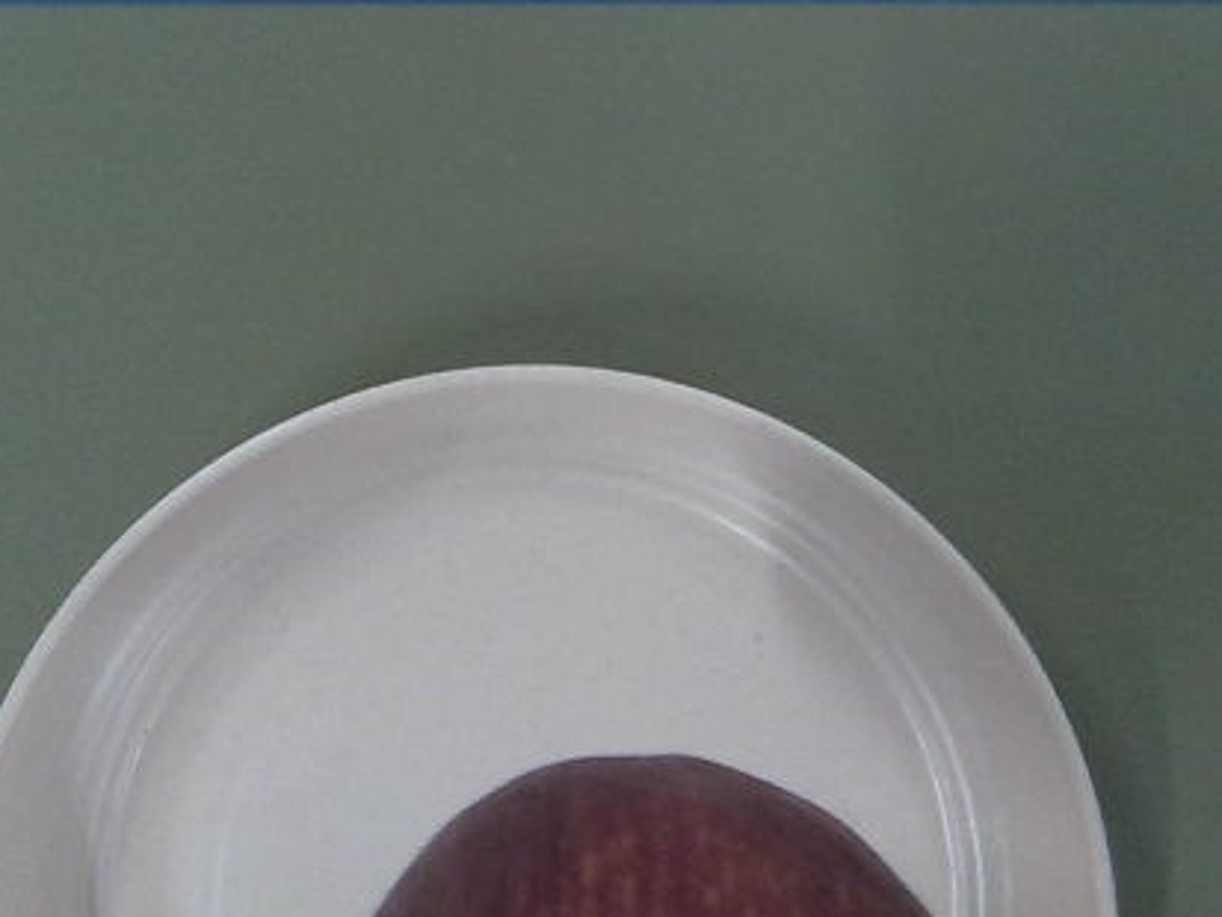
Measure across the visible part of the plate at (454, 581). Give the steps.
Physical span ≈ 17.9 cm
Opposite edges: (13, 687), (1048, 687)
Span in pixels = 1048 − 13 = 1035 px
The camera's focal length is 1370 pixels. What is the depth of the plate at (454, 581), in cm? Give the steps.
Distance = focal length × physical span / span in pixels = 1370 × 17.9 / 1035 = 23.7 cm
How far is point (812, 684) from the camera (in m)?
0.256
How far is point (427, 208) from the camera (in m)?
0.266
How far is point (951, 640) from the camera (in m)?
0.245
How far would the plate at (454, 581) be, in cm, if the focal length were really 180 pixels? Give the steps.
Distance = focal length × physical span / span in pixels = 180 × 17.9 / 1035 = 3.1 cm
